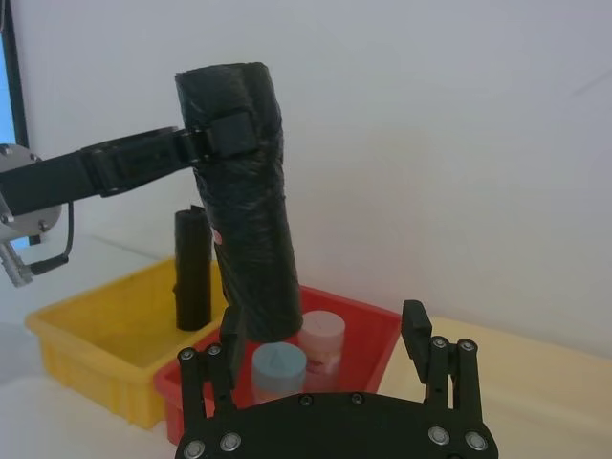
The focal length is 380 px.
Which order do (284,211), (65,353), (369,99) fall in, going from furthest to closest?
1. (369,99)
2. (65,353)
3. (284,211)

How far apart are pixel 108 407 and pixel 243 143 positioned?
32.3cm

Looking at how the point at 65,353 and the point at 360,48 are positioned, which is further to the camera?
the point at 360,48

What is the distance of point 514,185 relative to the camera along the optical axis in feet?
1.42

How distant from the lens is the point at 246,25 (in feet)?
1.69

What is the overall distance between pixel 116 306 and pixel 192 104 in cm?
37.9

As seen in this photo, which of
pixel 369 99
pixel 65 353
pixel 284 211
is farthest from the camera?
pixel 369 99

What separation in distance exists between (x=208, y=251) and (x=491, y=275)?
359 millimetres

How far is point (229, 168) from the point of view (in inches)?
7.71

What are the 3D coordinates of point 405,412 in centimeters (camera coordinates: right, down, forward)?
(2.8, 5.3, 10.8)

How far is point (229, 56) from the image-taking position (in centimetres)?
54.0

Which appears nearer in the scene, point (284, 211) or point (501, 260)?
point (284, 211)

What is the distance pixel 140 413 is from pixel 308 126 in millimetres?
390

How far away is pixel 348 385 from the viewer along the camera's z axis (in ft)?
1.40

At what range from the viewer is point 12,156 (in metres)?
0.22

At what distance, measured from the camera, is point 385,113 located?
47.1 centimetres

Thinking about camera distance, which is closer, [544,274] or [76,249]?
[544,274]

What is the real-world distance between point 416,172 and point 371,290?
0.18 metres

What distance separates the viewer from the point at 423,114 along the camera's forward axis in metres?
0.45

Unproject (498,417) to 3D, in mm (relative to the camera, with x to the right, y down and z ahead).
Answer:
(204, 201, 399)

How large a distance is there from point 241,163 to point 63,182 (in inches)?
3.74

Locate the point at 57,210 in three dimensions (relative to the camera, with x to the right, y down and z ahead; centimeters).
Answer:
(-15.8, -1.2, 23.5)

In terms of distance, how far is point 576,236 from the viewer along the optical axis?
1.377 feet
